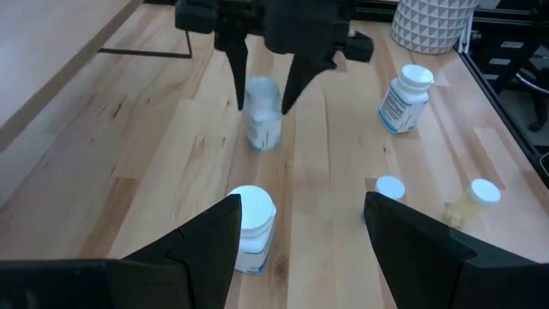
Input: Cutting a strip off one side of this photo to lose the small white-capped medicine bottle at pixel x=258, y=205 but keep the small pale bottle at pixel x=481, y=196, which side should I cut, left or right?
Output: Left
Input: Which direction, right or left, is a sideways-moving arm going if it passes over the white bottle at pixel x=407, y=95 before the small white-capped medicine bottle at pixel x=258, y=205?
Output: Left
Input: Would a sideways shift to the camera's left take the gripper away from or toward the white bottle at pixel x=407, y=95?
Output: Away from
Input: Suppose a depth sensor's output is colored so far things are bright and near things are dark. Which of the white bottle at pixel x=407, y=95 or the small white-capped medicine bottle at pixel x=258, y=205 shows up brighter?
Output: The white bottle
